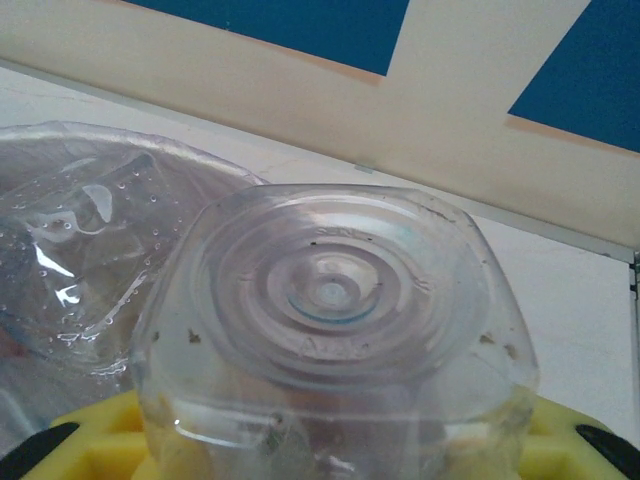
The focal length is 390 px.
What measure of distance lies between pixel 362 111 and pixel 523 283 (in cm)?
26.9

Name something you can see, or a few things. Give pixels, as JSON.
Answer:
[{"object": "clear bottle", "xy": [330, 300]}]

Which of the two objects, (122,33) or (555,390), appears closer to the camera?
(555,390)

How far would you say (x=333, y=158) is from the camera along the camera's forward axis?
52.2 cm

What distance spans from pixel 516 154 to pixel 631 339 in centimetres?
24.7

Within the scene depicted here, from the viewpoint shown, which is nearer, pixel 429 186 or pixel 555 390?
pixel 555 390

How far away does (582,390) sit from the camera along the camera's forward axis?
40.6cm

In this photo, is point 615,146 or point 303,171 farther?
point 303,171

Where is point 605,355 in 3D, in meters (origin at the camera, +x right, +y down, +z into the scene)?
(0.313, 0.126, 0.424)

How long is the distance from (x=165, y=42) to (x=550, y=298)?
519 millimetres

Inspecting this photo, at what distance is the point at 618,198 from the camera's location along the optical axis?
0.435 meters

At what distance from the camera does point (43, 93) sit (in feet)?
1.639

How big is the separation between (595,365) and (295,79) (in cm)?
44.7

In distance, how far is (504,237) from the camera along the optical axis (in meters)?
0.471

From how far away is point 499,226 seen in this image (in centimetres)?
47.7

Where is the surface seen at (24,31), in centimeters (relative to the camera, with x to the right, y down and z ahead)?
(-36.2, -25.7, 48.0)

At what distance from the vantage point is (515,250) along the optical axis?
465 millimetres

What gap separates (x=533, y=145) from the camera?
15.97 inches
